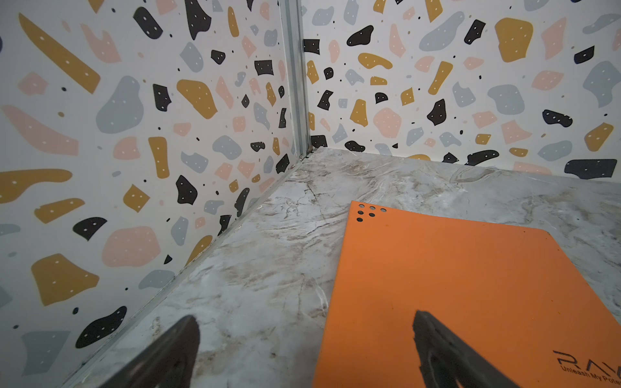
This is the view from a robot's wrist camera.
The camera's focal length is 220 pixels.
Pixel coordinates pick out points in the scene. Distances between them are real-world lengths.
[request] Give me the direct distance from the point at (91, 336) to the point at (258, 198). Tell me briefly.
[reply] About 30.4 cm apart.
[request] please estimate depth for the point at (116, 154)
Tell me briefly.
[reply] 23.9 cm, roughly.
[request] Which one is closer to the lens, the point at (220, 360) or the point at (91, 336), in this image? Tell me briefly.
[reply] It looks like the point at (220, 360) is nearer.
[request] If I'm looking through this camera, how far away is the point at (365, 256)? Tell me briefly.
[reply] It's about 24.4 cm away.
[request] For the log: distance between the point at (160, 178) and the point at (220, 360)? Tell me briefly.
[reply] Best guess: 21.7 cm.
